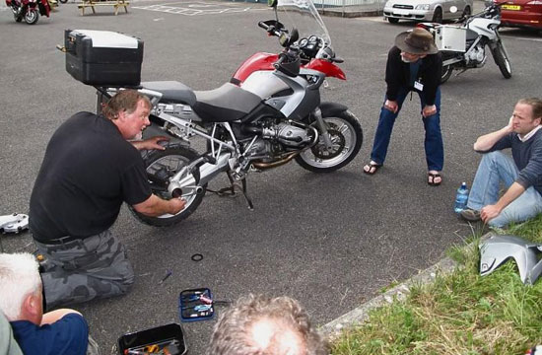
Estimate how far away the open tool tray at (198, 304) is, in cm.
306.2
